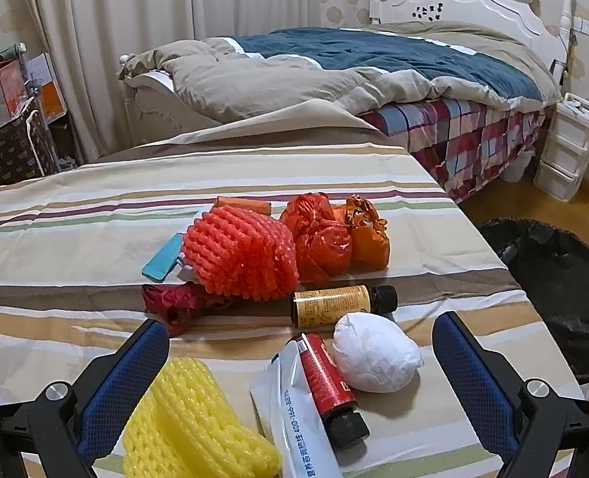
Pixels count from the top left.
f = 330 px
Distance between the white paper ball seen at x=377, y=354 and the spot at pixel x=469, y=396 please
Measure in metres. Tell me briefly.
approx 0.094 m
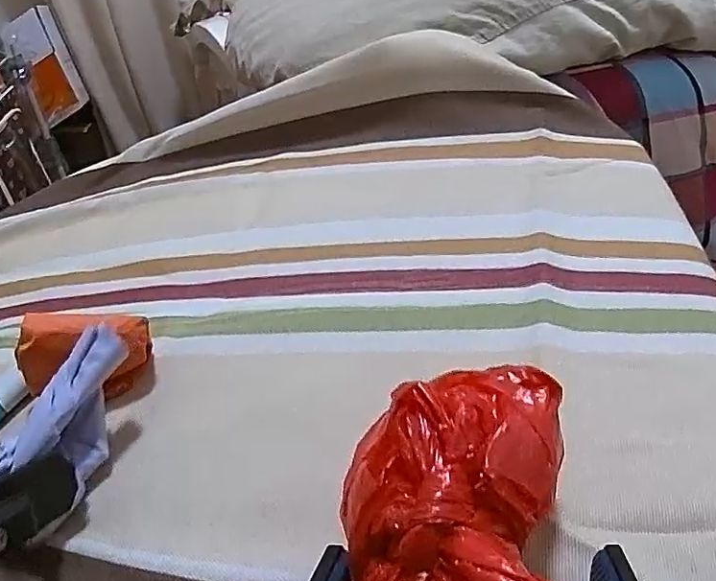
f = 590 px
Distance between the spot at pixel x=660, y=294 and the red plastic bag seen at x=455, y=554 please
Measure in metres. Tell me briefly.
approx 0.131 m
